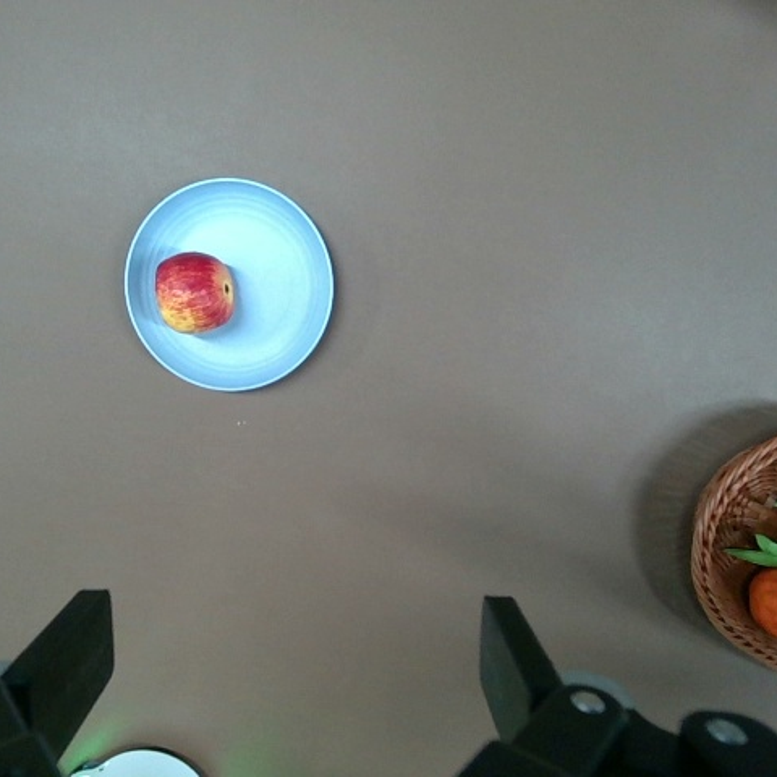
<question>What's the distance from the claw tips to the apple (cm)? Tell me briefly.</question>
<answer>The separation between the fingertips and the apple measures 42.8 cm.</answer>
